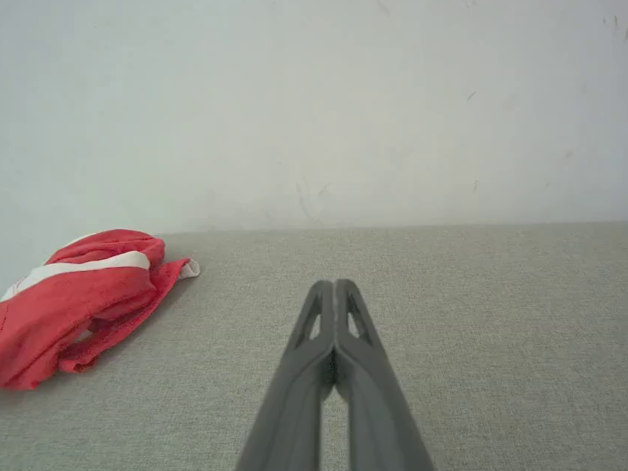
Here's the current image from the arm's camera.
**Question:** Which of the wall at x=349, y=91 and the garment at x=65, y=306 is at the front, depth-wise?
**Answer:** garment

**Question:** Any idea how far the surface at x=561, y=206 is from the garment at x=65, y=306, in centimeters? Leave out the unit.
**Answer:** 63.3

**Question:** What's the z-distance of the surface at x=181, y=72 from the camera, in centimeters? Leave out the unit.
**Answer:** 49.5

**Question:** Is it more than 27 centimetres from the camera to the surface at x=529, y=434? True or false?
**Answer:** False.

